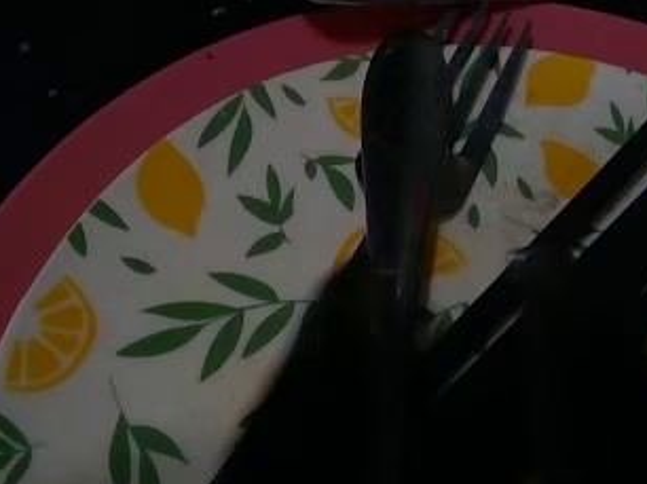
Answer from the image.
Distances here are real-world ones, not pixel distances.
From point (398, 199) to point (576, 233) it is 3 cm.
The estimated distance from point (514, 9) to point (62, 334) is 12 cm.
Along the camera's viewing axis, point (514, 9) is 20 cm out.
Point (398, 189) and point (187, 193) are 4 cm apart.
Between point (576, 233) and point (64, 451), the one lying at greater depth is point (576, 233).
